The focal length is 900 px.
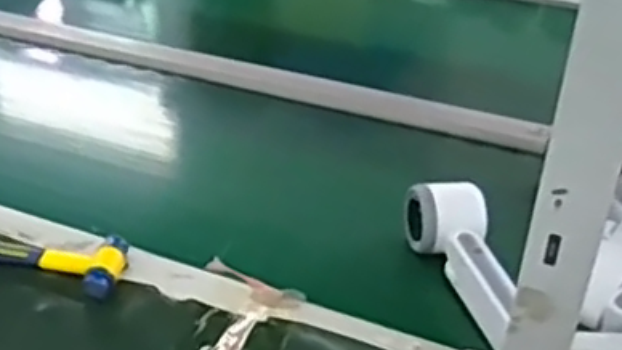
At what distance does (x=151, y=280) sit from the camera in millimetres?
730

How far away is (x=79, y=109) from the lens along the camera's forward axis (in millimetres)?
2841

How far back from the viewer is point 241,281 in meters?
0.736

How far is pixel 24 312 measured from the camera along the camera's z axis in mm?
693

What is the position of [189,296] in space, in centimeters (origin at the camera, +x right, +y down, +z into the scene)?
(-9.7, 9.7, 71.5)

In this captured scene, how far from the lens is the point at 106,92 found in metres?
2.759

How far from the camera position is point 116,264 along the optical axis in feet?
2.385

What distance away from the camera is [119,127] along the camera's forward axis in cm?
280.9

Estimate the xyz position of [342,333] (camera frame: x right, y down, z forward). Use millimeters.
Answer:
(22, 119, 692)

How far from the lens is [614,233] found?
2.530ft

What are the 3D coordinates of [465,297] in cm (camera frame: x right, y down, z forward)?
(11.8, 9.5, 73.1)

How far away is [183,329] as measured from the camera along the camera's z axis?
0.688 metres
